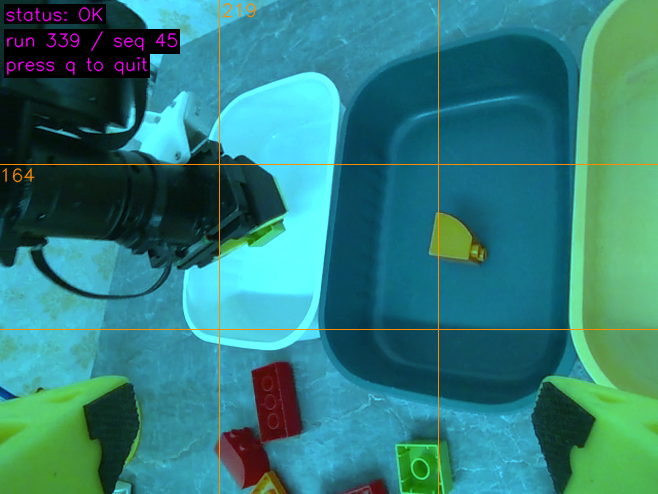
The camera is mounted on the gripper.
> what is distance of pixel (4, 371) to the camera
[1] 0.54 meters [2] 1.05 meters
1
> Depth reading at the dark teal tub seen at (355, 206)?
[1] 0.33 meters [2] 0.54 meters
1
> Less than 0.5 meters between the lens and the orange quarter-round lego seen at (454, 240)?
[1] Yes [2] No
1
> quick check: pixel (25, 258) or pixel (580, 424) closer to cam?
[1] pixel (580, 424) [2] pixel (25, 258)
1
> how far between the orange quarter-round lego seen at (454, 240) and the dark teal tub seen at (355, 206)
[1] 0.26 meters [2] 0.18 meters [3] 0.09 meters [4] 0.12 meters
3
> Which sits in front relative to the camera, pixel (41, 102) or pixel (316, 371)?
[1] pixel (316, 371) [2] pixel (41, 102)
2
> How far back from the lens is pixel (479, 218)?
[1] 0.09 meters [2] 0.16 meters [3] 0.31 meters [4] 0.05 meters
3
